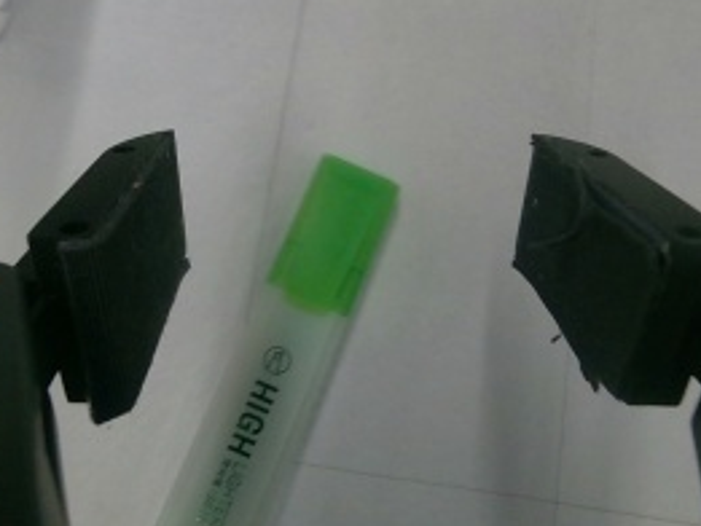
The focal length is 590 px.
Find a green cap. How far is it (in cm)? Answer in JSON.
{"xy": [345, 216], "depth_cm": 15.7}
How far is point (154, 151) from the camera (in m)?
0.102
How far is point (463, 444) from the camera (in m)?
0.161
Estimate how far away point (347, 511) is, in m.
0.157
